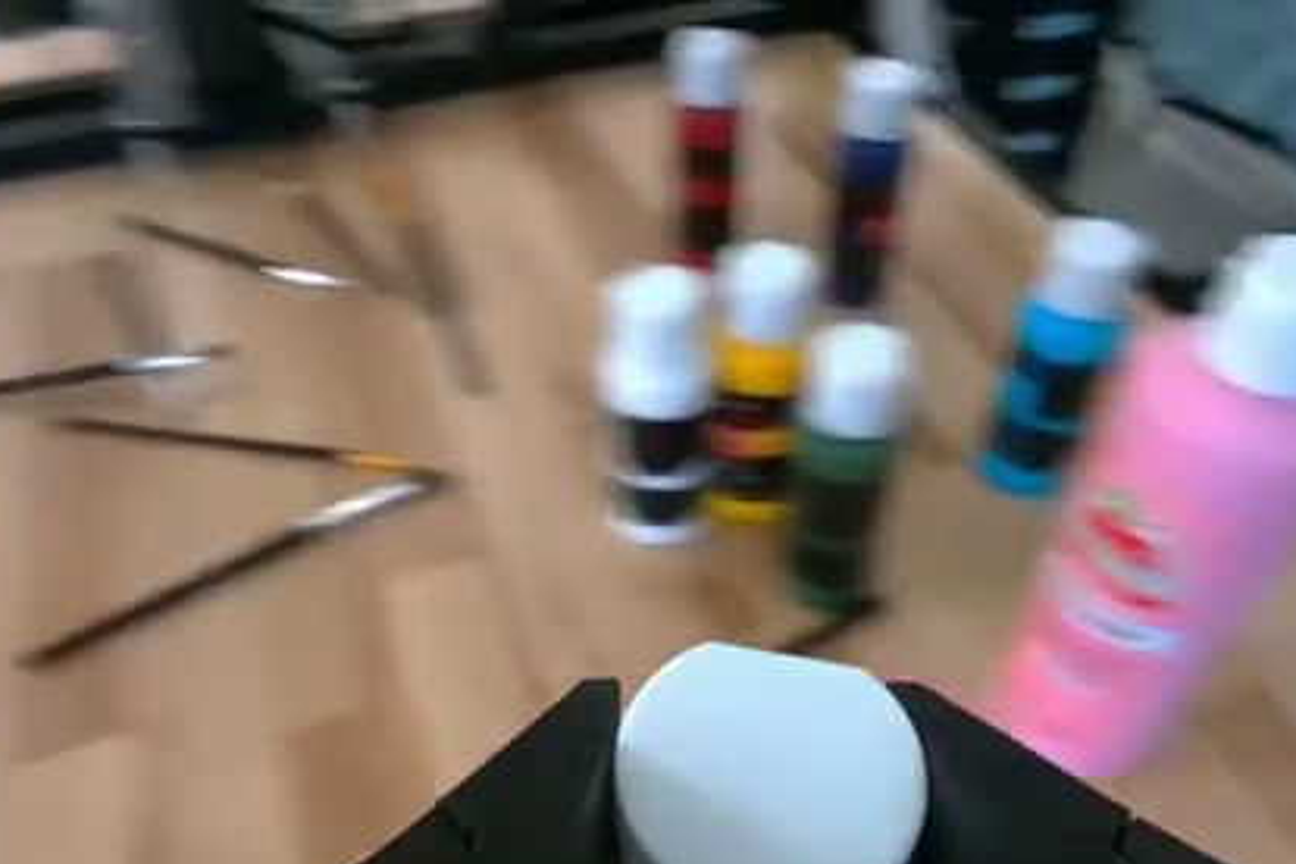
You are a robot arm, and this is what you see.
Prompt: Is a finger opening of 0.013 m wide enough for the paint bottle seen at (x=1081, y=295)?
A) No
B) Yes
Response: A

Prompt: How should the yellow-orange bottle seen at (x=768, y=267) be displaced, using the camera's left/right, up/down and forward/back directions, so that it sits where the pink bottle seen at (x=1228, y=449) is?
A) 0.085 m to the left, 0.068 m up, 0.102 m back
B) 0.085 m to the right, 0.068 m up, 0.102 m back
C) 0.085 m to the right, 0.068 m down, 0.102 m back
D) 0.085 m to the left, 0.068 m down, 0.102 m back
Response: C

Prompt: Compared to the paint bottle seen at (x=1081, y=295), does the yellow-orange bottle seen at (x=768, y=267) lie to the left or the right in this wrist-camera image?
A) left
B) right
Response: A

Prompt: Seen from the camera, does the pink bottle seen at (x=1228, y=449) have to move closer or farther to get over to the paint bottle seen at (x=1081, y=295)?
A) farther
B) closer
Response: A

Prompt: To be placed on the pink bottle seen at (x=1228, y=449), does the paint bottle seen at (x=1081, y=295) have to go down or up in the frame?
A) down
B) up
Response: A

